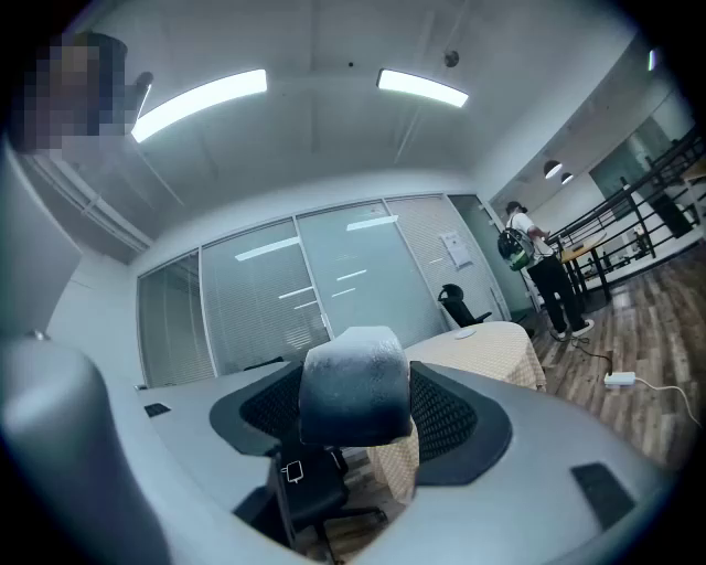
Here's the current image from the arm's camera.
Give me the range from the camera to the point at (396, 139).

~2.32 meters

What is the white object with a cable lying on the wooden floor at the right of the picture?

It looks like a white power strip or adapter.

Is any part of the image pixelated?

Yes, the upper left corner has a pixelated patch.

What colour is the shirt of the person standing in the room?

The person's shirt is white.

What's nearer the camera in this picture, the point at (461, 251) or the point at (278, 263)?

the point at (278, 263)

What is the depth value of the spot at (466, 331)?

~1.00 meters

